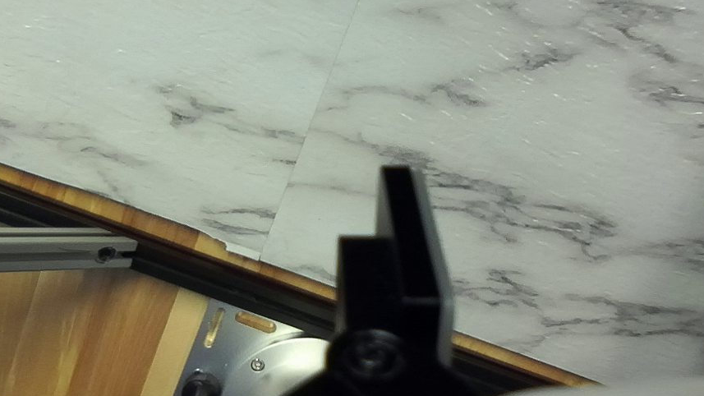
How far away does the spot at pixel (200, 143) sit from the point where this was shot (cm)?

54.2 centimeters

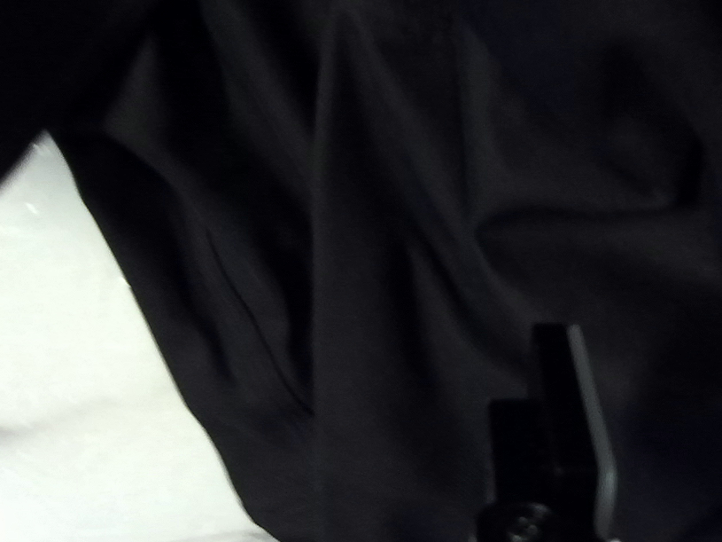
How far away does the spot at pixel (546, 411) sit from the point where this was shot (cm)?

12.1 centimeters

